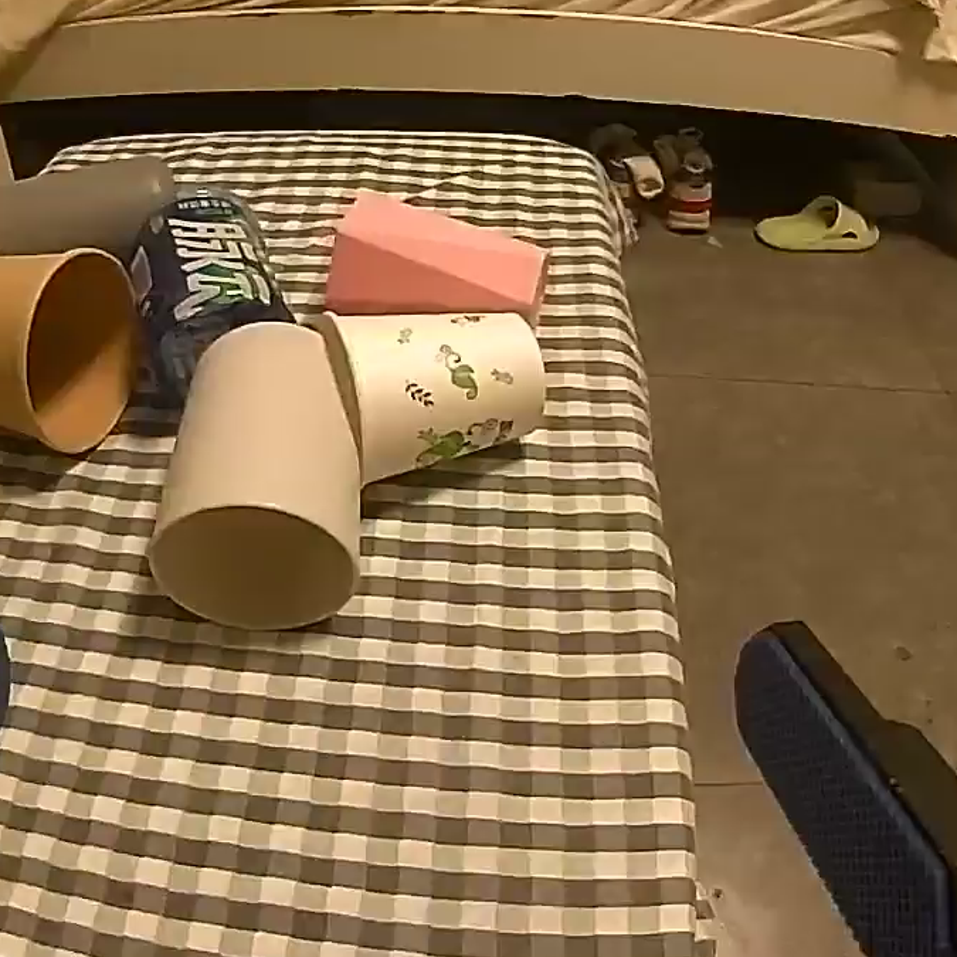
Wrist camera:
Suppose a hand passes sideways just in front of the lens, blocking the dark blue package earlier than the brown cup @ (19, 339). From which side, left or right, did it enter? right
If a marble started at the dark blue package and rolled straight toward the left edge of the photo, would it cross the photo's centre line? no
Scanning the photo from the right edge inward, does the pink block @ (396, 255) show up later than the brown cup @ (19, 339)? no
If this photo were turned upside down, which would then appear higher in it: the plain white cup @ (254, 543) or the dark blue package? the plain white cup
